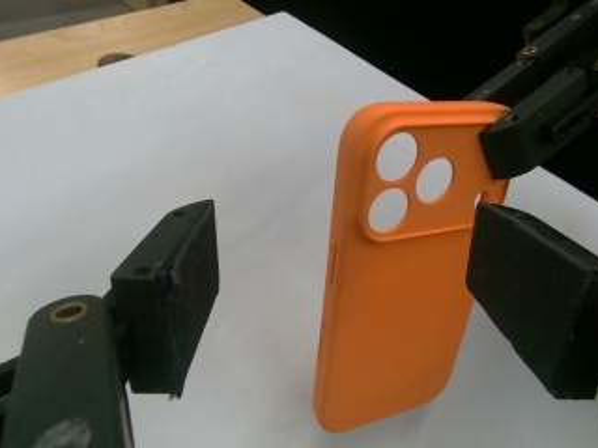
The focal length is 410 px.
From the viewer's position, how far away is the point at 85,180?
0.948 ft

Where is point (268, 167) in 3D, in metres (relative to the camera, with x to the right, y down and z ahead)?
(-0.026, -0.049, 0.350)

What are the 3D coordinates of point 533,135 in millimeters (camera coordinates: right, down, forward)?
(82, -31, 141)

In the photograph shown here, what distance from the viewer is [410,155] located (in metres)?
0.418

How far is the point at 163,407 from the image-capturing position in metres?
0.210

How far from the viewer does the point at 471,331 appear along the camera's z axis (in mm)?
295

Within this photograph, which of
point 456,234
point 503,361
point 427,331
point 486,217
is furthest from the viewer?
point 503,361

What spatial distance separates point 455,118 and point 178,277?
0.109m

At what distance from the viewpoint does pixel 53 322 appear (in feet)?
0.214

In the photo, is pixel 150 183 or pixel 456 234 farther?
pixel 150 183

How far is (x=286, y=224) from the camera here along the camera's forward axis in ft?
1.027

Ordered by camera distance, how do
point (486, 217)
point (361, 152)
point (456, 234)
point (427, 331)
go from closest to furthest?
point (486, 217) < point (361, 152) < point (456, 234) < point (427, 331)

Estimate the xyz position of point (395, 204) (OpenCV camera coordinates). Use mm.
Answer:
(86, -18, 362)

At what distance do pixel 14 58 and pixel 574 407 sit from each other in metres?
0.549

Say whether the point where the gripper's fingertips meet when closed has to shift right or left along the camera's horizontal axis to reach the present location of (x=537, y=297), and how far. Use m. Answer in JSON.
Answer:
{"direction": "right", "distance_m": 0.036}

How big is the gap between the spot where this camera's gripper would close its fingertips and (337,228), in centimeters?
3.4

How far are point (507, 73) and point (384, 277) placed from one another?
0.096 meters

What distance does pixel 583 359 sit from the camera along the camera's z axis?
7.2cm

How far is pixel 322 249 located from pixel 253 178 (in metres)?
0.085

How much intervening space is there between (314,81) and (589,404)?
1.277ft

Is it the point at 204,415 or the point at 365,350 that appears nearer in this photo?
the point at 365,350

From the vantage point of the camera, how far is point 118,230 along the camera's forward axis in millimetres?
270

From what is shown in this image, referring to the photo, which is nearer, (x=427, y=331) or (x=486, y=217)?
(x=486, y=217)

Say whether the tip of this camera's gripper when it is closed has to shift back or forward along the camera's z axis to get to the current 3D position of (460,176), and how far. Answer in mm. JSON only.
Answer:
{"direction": "forward", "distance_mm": 38}

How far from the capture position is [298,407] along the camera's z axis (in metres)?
0.228

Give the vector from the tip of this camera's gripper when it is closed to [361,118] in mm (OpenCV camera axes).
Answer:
(9, -36, 20)

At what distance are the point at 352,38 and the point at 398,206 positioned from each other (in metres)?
0.877
